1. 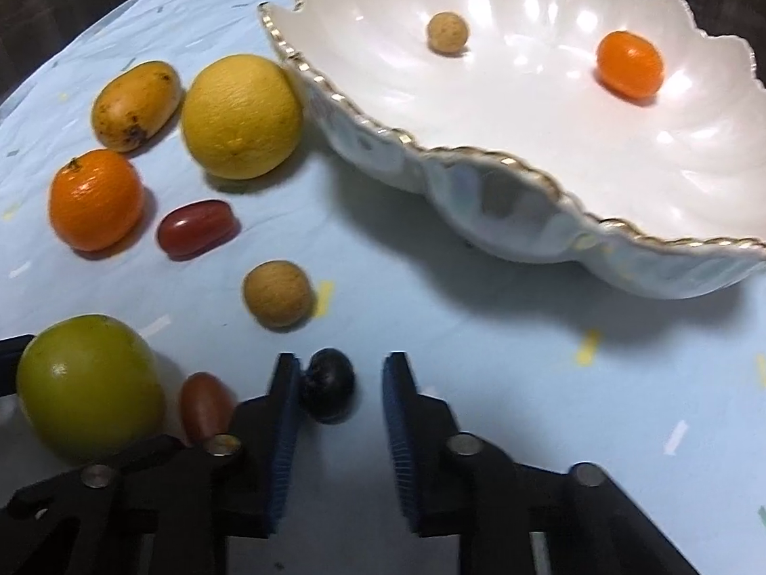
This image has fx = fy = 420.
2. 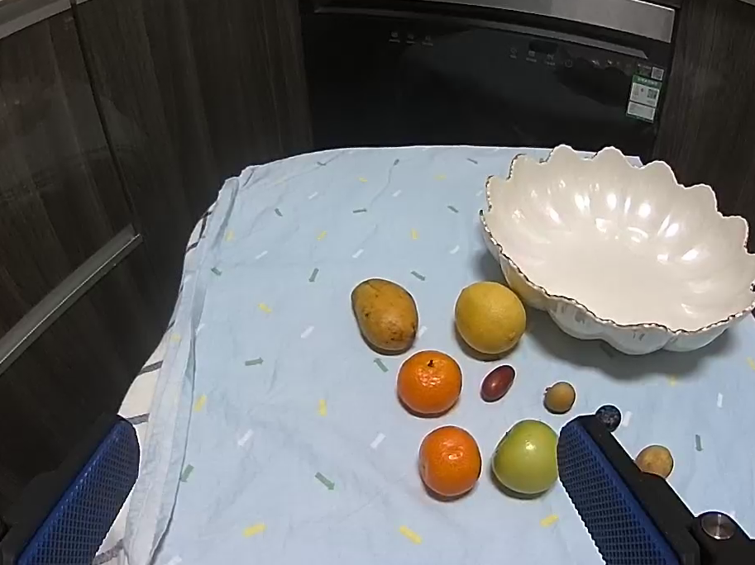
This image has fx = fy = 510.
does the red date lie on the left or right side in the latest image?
right

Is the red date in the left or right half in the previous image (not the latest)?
left

